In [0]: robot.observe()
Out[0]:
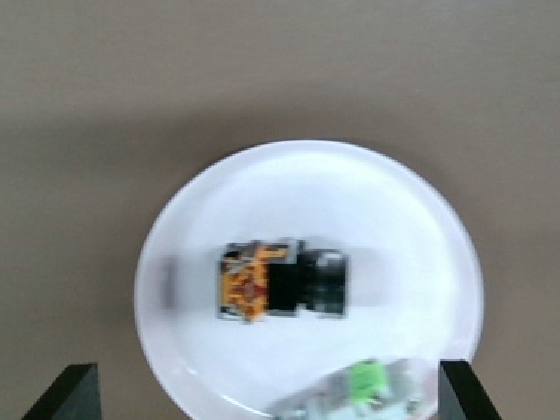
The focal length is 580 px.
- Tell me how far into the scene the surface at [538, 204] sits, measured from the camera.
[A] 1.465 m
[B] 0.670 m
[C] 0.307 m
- C
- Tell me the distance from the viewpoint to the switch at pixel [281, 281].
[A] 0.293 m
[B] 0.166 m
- A
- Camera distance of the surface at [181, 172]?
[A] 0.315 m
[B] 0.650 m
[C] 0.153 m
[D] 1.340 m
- A
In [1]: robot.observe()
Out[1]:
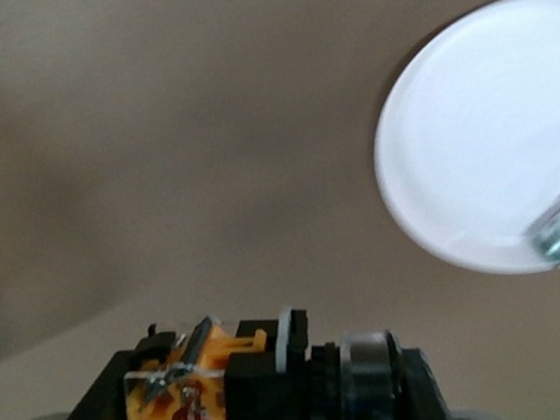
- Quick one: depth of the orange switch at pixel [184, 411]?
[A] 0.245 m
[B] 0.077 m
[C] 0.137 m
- C
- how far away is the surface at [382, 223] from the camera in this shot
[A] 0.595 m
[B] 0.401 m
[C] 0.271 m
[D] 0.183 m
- B
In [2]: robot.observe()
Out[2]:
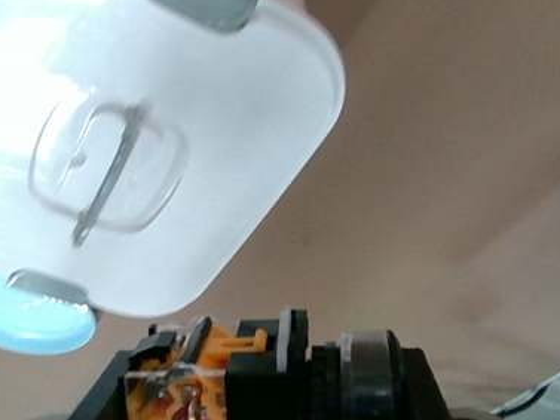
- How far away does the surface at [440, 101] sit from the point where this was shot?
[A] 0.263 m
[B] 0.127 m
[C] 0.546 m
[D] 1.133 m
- C
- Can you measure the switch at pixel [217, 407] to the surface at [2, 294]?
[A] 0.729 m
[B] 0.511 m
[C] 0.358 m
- A
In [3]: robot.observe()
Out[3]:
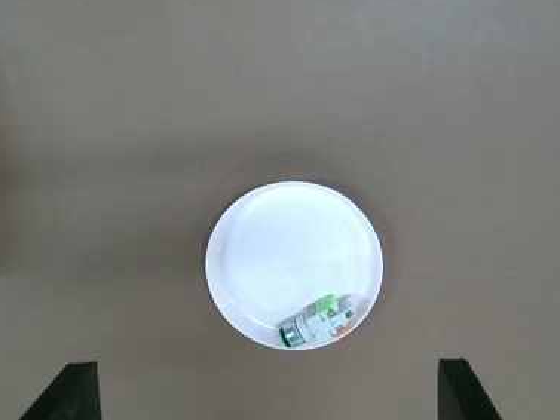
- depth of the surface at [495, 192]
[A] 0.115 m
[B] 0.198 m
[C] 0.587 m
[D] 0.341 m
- C
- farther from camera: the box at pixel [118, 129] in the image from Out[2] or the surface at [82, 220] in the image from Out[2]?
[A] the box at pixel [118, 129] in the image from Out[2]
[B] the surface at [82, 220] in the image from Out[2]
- B
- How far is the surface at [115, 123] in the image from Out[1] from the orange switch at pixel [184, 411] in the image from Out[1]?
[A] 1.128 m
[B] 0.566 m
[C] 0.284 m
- C
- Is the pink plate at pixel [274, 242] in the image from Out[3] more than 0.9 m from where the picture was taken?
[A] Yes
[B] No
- B
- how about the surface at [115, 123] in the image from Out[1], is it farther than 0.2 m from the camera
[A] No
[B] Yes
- B
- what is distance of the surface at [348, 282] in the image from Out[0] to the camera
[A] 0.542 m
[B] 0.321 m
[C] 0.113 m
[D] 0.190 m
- B
